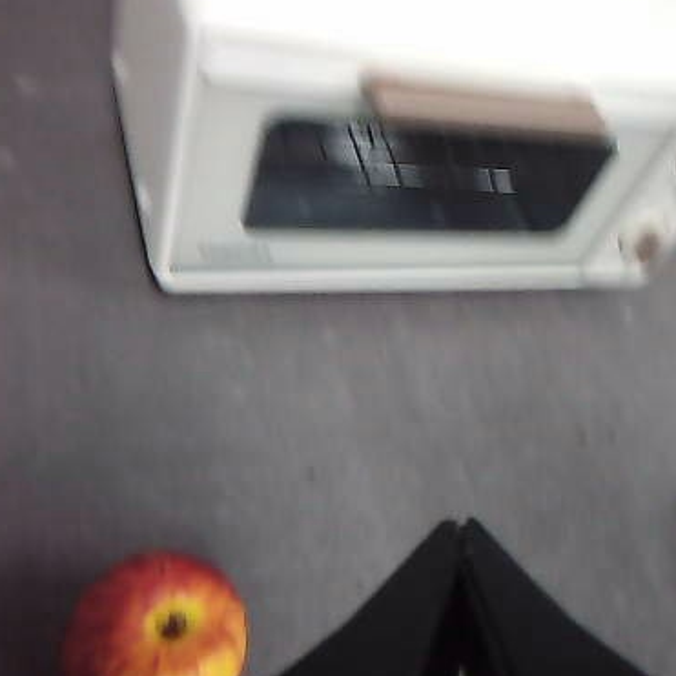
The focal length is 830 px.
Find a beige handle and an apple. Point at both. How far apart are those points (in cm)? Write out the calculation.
Beige handle: at (401, 101), depth ≈ 39.2 cm
Apple: at (155, 642), depth ≈ 33.1 cm
Offset in the image plane ≈ 25.4 cm
Depth offset = 39.2 - 33.1 = 6.1 cm
Total distance = √(offset in the image plane² + depth offset²) = √(25.4² + 6.1²) = 26.1 cm
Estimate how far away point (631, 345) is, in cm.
63.6
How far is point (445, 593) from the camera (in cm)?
10.5
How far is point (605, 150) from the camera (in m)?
0.508
